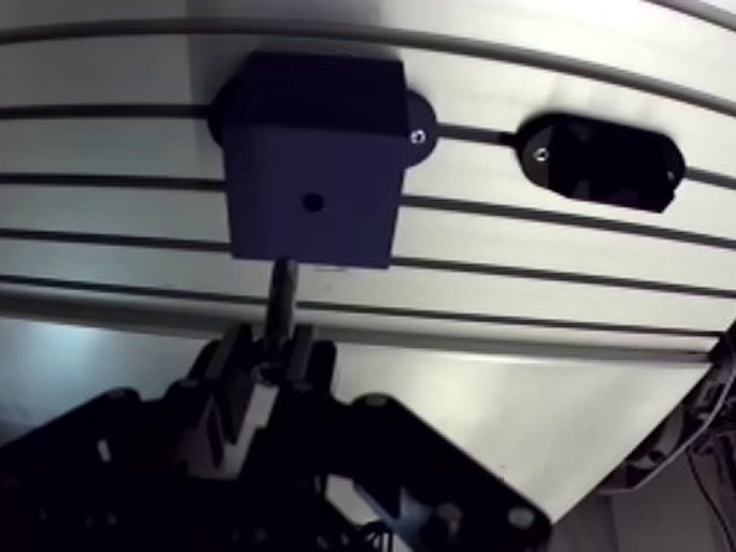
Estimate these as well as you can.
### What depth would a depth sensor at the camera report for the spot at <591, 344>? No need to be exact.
42 cm

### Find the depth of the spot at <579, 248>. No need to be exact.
35 cm

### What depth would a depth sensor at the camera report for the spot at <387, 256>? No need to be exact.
26 cm

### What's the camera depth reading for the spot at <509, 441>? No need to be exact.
52 cm

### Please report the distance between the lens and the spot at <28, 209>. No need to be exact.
33 cm

